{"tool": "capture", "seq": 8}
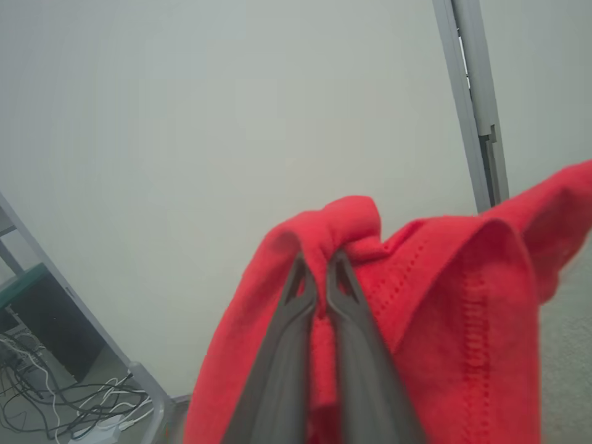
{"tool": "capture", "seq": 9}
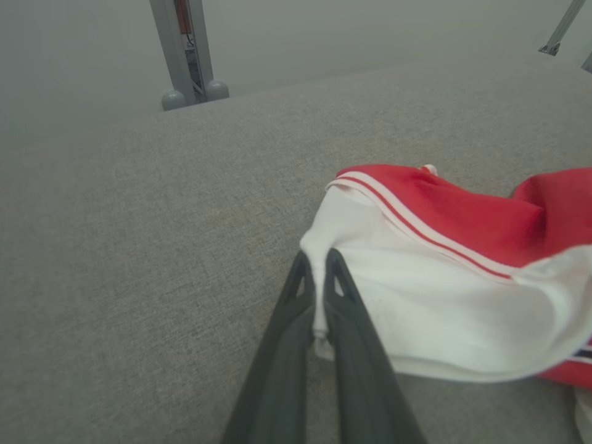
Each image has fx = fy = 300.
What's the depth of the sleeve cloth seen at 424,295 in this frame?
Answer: 5.0 inches.
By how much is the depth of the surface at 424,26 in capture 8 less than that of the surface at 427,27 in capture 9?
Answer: 5.3 inches.
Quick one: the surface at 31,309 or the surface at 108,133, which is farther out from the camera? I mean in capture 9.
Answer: The surface at 108,133.
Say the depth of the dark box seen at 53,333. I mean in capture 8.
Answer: 57.2 inches.
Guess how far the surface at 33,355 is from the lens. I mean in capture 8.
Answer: 53.7 inches.
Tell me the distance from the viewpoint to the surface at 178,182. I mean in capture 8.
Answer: 26.1 inches.
